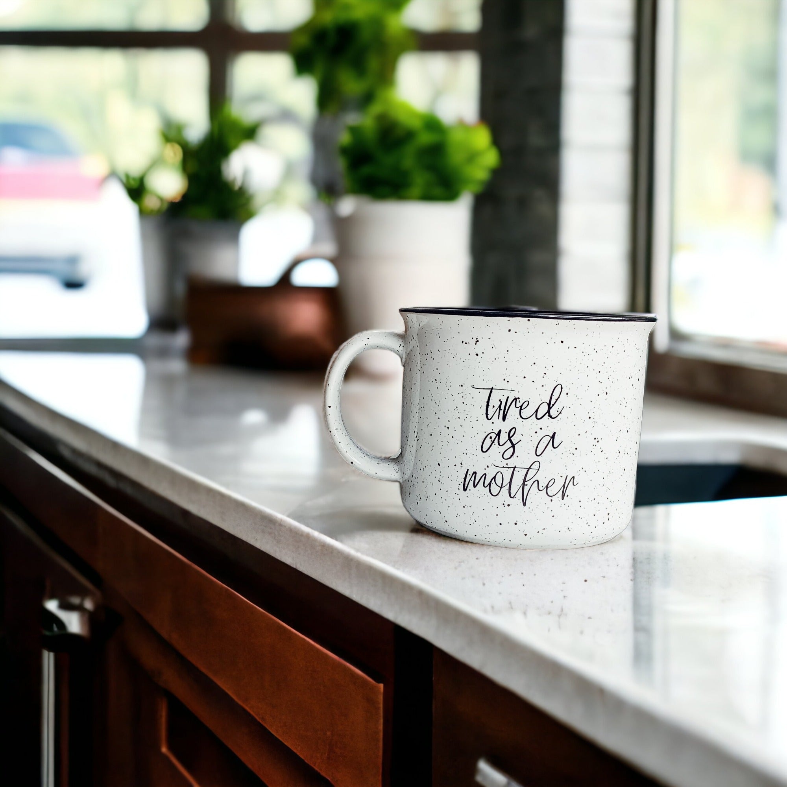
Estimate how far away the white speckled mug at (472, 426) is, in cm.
73.1
